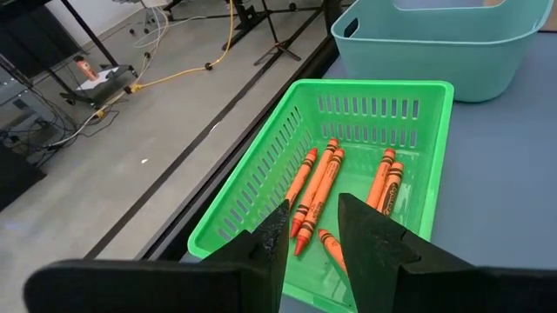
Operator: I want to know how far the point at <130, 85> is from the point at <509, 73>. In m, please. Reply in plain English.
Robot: Best guess: 2.93 metres.
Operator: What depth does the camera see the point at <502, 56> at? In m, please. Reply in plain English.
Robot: Around 0.19 metres.
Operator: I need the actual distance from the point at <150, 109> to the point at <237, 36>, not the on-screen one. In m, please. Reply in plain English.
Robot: About 1.07 metres, straight-line.
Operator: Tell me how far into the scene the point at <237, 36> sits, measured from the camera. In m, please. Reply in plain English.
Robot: About 2.62 metres from the camera.
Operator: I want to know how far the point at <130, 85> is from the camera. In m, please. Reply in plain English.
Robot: It's about 2.60 metres away.
